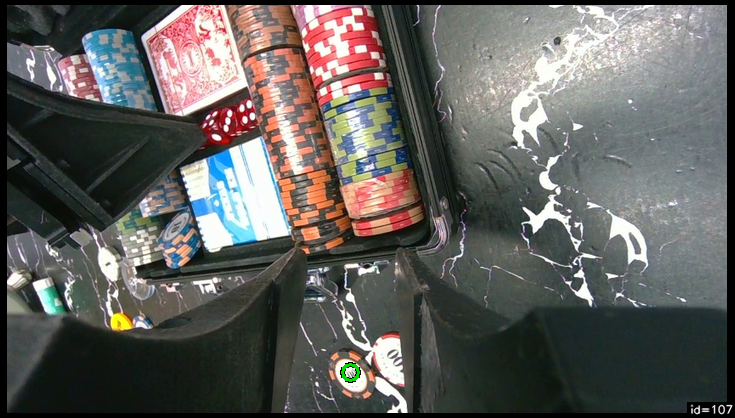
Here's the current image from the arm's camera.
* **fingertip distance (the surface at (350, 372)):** 161 mm.
